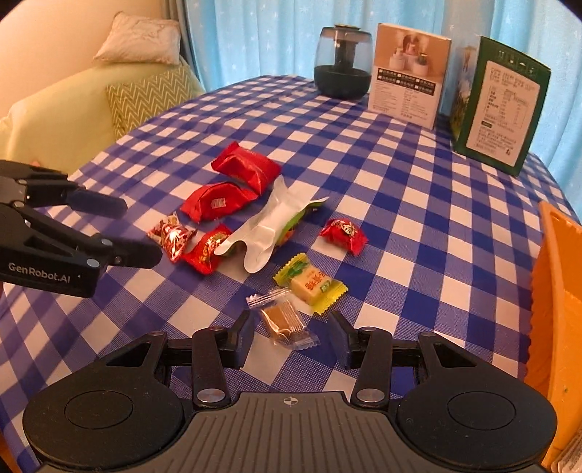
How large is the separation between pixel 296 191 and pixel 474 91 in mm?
317

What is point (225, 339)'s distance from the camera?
0.09 metres

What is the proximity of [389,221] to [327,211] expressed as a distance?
0.197 ft

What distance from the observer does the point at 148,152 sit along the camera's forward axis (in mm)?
347

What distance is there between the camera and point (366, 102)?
1.652 feet

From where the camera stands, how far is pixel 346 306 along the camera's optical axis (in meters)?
0.19

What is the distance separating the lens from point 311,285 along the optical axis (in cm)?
18.5

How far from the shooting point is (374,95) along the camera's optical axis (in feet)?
1.46

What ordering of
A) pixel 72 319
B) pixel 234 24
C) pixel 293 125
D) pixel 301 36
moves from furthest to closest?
pixel 234 24 > pixel 301 36 > pixel 293 125 > pixel 72 319

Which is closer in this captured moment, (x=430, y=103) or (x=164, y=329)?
(x=164, y=329)

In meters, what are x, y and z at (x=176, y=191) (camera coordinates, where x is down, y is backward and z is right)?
(-0.067, -0.279, -0.124)

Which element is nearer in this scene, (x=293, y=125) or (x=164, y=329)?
(x=164, y=329)

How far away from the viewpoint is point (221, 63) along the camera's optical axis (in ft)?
3.55

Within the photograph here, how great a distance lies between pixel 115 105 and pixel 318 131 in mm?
1091

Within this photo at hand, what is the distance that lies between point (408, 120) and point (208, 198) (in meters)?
0.41

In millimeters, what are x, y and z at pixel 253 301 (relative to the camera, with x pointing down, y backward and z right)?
(33, -178, -24)

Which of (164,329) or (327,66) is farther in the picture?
(327,66)

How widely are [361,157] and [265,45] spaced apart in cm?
89.3

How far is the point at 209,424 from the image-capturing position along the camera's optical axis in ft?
0.15

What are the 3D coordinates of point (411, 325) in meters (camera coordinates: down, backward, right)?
(0.052, -0.174, 0.086)

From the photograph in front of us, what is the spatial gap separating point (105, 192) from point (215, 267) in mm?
214

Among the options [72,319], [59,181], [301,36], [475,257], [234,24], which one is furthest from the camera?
[234,24]

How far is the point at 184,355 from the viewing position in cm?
8.3
